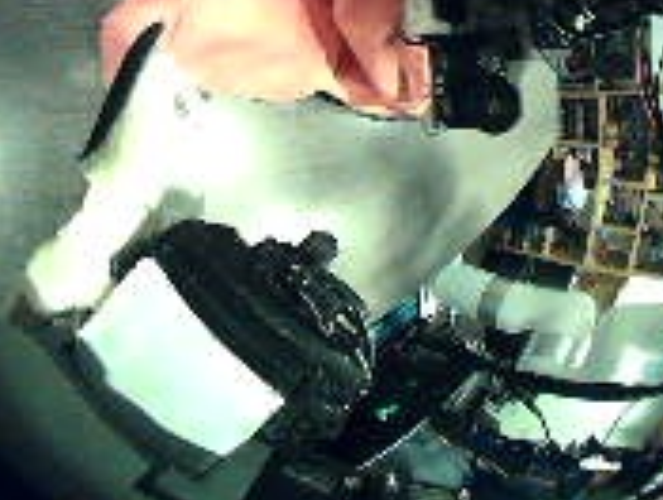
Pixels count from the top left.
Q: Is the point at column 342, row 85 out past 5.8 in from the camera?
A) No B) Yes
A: B
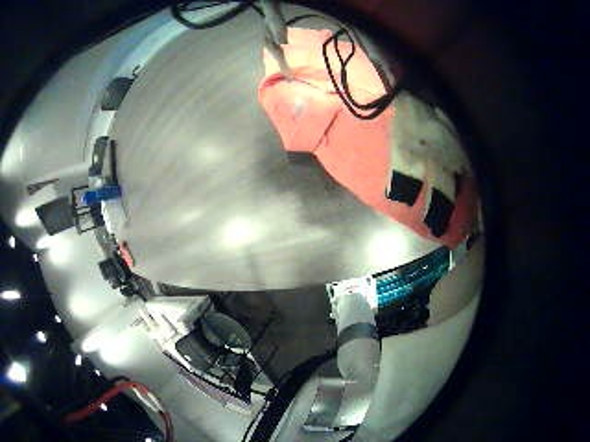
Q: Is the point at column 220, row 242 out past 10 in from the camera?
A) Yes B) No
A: A
